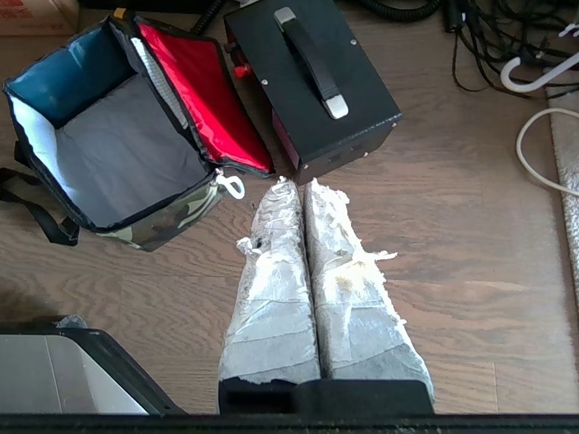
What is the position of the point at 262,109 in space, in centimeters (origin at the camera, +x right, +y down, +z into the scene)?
(-5.4, -20.0, 72.4)

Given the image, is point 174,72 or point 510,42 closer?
point 174,72

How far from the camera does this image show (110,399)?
0.402 meters

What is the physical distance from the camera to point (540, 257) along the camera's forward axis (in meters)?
0.692

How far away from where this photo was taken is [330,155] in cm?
59.6

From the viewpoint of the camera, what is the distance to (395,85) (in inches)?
29.28

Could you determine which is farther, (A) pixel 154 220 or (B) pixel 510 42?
(B) pixel 510 42

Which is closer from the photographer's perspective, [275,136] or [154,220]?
[154,220]

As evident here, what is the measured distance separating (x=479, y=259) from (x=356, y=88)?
1.185ft

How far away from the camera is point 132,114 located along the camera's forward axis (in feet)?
2.316

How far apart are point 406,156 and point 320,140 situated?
22.2 centimetres

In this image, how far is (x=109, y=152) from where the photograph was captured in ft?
2.260

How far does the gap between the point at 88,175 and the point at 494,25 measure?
81.1 cm

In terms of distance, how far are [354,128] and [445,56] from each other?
0.330 m

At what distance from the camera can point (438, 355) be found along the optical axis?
654 millimetres

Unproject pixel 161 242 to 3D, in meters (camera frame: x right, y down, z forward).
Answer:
(-0.221, 0.044, 0.648)

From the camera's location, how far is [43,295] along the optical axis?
2.096 feet

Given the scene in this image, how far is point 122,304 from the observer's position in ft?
2.104

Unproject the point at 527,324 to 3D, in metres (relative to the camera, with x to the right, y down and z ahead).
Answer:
(0.394, 0.180, 0.671)

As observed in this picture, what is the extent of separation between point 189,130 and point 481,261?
52.9 centimetres

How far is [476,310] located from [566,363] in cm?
16.8
